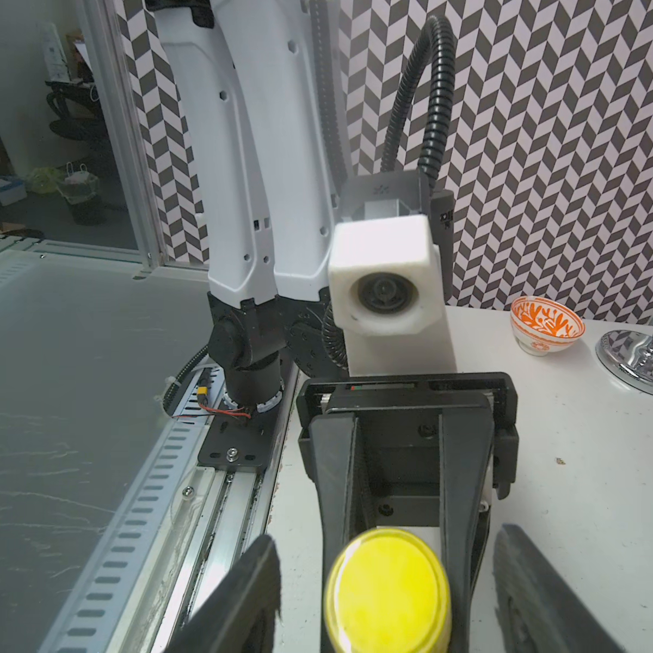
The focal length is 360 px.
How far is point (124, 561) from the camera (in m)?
0.298
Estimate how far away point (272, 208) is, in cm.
26.6
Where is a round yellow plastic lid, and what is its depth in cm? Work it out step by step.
Pixel: (386, 606)
Edge pixels: (326, 590), (449, 590)
Size in pixels = 449 - 326 = 123 px
True size ≈ 3.2 cm
Depth = focal length · true size / size in pixels = 360 · 3.2 / 123 = 9.4 cm
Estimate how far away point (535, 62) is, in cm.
51.1
